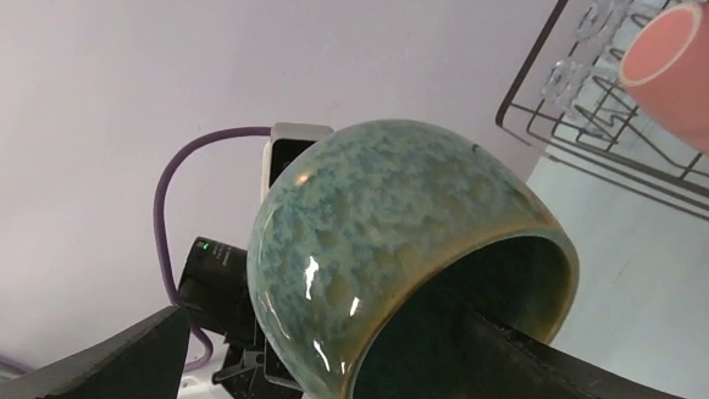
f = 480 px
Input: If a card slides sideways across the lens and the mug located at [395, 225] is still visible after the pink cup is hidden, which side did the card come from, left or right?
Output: Right
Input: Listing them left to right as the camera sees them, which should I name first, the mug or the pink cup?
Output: The mug
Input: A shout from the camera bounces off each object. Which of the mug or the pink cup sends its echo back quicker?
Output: The mug
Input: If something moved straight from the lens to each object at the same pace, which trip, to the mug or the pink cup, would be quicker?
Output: The mug
